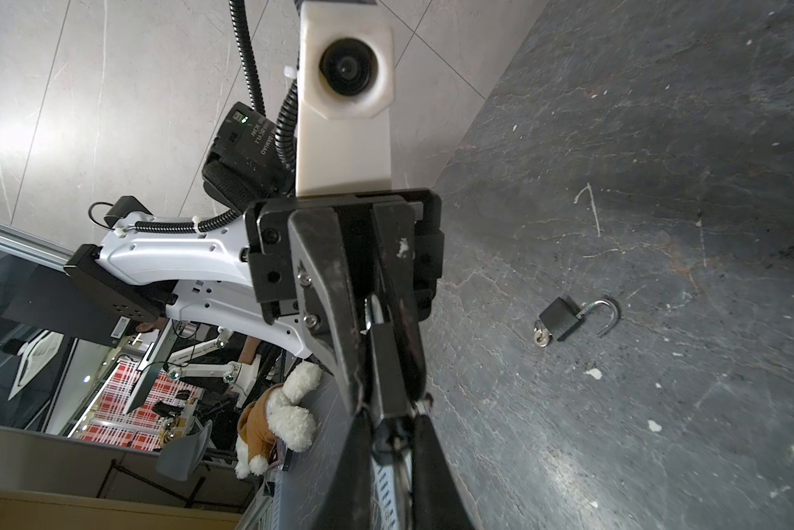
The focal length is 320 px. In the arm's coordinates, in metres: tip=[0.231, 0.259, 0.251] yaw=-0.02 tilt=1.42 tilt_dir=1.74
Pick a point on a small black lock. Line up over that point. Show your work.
Small black lock: at (384, 356)
Going straight down, the gripper lands: below the picture
Error right in the picture: about 0.009 m
Error up in the picture: about 0.015 m
Picture right, in the arm's axes = (cos(yaw), sin(yaw)) = (cos(-0.02), sin(-0.02)) = (1.000, -0.020)
Picture up, in the arm's axes = (-sin(yaw), cos(yaw)) = (0.020, 1.000)
Move = error right * picture right + error up * picture up = 0.009 * (1.000, -0.020) + 0.015 * (0.020, 1.000) = (0.009, 0.015) m
Goal = tip + move = (0.231, 0.259) + (0.009, 0.015) = (0.240, 0.274) m
Length of the move = sqrt(0.009^2 + 0.015^2) = 0.017 m
Already lined up (within 0.02 m)? 0.017 < 0.02, so yes
